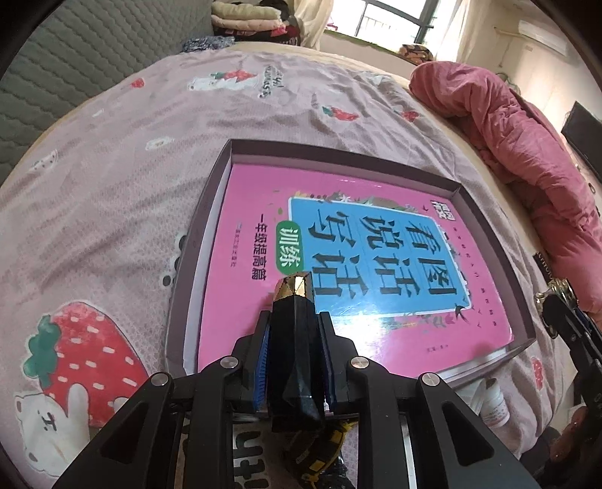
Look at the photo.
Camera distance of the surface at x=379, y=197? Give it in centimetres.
The surface at x=379, y=197 sits about 23.4 centimetres away.
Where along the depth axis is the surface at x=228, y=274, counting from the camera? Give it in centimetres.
Maybe 15.1 centimetres.
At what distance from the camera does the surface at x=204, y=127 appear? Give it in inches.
Approximately 10.2 inches.
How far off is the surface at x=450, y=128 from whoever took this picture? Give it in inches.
Around 23.9 inches.
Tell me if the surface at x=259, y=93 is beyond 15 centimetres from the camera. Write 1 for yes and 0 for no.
1
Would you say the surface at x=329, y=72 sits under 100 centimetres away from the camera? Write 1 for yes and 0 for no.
1
